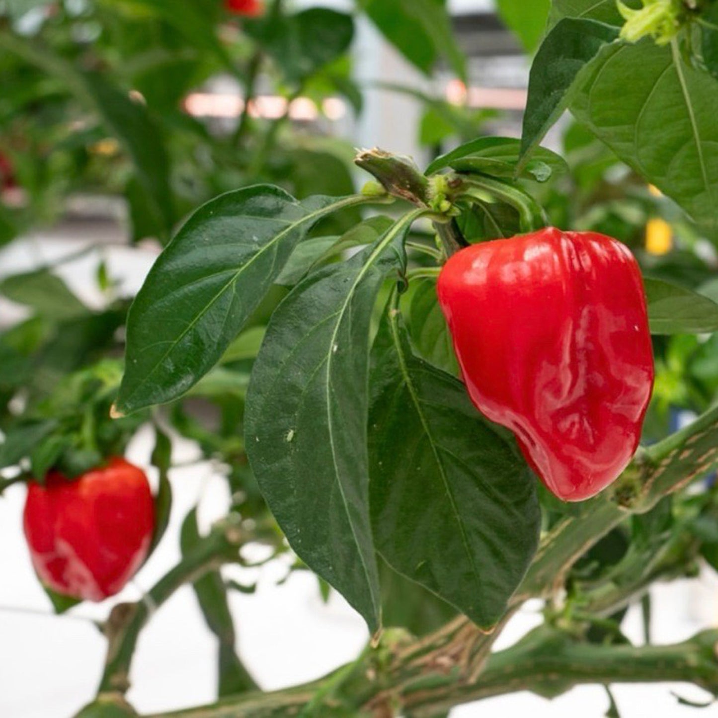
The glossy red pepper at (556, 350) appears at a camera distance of 33.5 cm.
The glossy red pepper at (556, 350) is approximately 3.8 cm in width.
